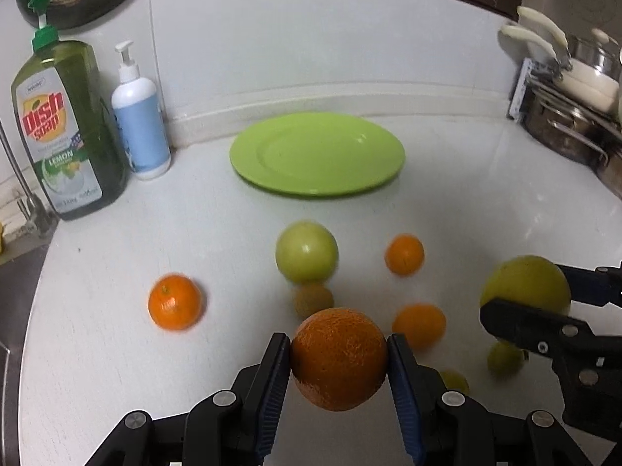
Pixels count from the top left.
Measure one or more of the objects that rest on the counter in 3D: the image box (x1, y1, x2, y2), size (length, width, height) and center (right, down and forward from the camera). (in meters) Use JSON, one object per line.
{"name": "green apple", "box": [275, 221, 338, 284], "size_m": [0.043, 0.033, 0.044], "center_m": [-0.003, 0.022, 0.231]}

